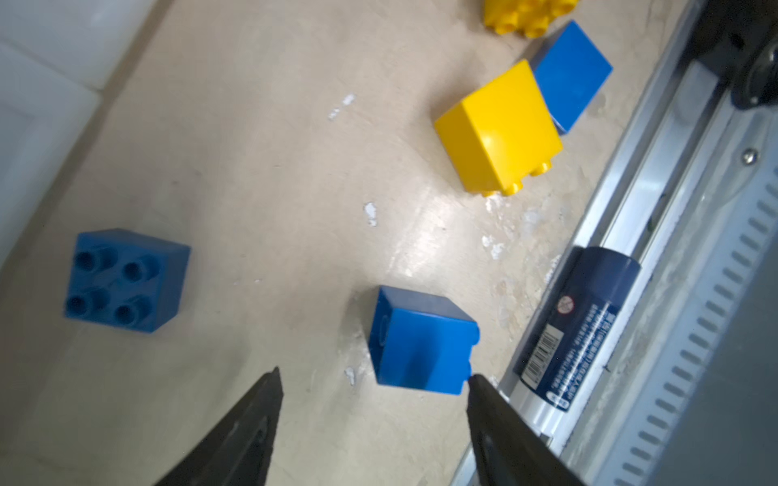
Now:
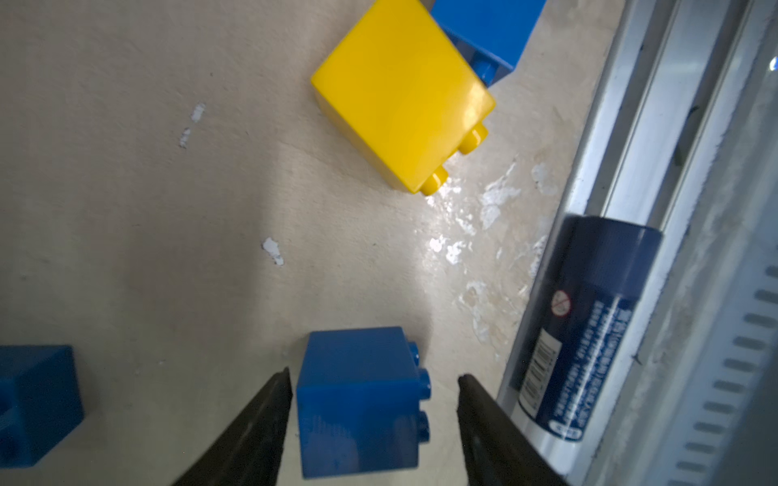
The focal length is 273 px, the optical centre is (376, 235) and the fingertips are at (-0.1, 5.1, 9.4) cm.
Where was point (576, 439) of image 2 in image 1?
[564, 409]
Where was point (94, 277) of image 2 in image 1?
[230, 197]
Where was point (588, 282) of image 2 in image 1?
[589, 289]
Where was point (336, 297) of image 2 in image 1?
[407, 262]
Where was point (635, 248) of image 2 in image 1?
[623, 270]
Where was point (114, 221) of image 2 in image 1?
[261, 158]
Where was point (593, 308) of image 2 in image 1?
[590, 309]
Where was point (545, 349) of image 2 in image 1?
[549, 338]
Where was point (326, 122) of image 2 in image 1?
[433, 132]
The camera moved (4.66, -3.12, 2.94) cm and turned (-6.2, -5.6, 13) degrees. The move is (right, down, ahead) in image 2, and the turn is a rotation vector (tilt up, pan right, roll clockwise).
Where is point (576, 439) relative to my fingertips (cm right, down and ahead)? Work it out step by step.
Match in image 1: (564, 409)
Lens distortion: small
Without the rotation = (564, 409) rotated by (6.2, 5.6, -13) degrees = (627, 333)
Shift in y = 333 - 439 = -106 px
Pixels from centre = 333 - 235 = 98 px
Depth = (focal length * move down - pixels from centre * move ahead) / shift = (273 * (-3.12) - 98 * 2.94) / (-106) = (-851.76 - 288.12) / (-106) = -1139.88 / (-106) = 10.8 cm
Right of the camera ≈ 8.0 cm
Down from the camera ≈ 7.6 cm
From the fingertips = (right, down, depth) - fingertips = (8.0, 7.6, 10.8) - (-0.1, 5.1, 9.4) = (8.1, 2.5, 1.4) cm
Between the fingers? no
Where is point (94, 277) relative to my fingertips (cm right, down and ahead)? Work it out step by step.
Match in image 1: (230, 197)
Lens distortion: small
Without the rotation = (230, 197) rotated by (6.2, 5.6, -13) degrees = (253, 199)
Shift in x = 253 - 94 = 159 px
Pixels from centre = 253 - 376 = -123 px
Depth = (focal length * move right - pixels from centre * move ahead) / shift = (273 * 4.66 - (-123) * 2.94) / 159 = (1272.18 - (-361.62)) / 159 = 1633.8 / 159 = 10.3 cm
Right of the camera = (x - centre x) * depth / focal length = (94 - 376) * 10.3 / 273 = -10.6 cm
Down from the camera = (y - centre y) * depth / focal length = (277 - 235) * 10.3 / 273 = 1.6 cm
From the fingertips = (right, down, depth) - fingertips = (-10.6, 1.6, 10.3) - (-0.1, 5.1, 9.4) = (-10.5, -3.5, 0.9) cm
Between the fingers? no
